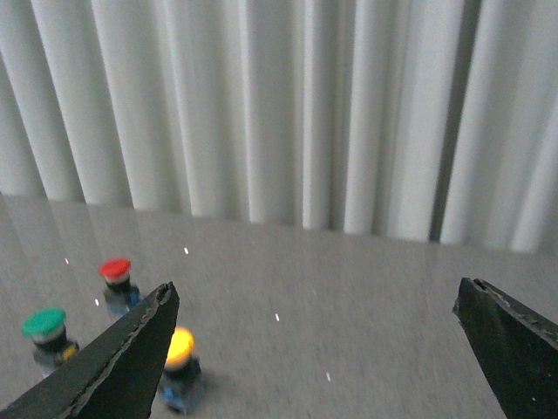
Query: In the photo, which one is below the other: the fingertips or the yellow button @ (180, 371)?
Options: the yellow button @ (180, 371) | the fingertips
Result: the yellow button @ (180, 371)
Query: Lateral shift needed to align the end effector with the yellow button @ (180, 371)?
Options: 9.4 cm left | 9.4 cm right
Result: 9.4 cm left
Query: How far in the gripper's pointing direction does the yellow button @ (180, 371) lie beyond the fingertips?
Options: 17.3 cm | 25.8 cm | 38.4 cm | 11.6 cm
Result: 11.6 cm
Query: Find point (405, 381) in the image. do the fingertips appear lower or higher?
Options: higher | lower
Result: higher
